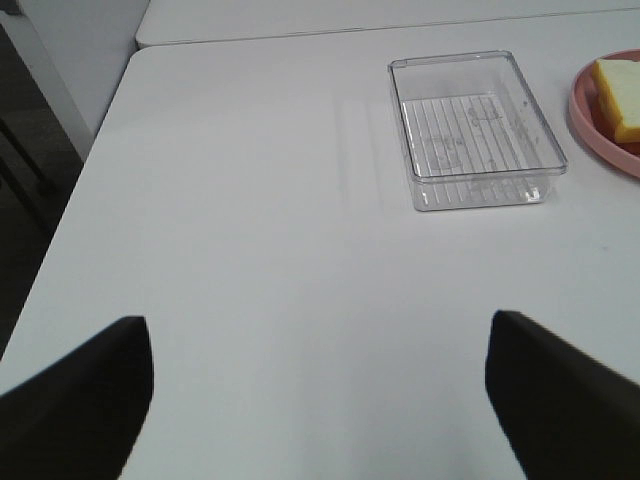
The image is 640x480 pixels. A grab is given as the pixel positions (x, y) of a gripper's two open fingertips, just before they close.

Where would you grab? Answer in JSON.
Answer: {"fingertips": [[500, 132], [554, 130]]}

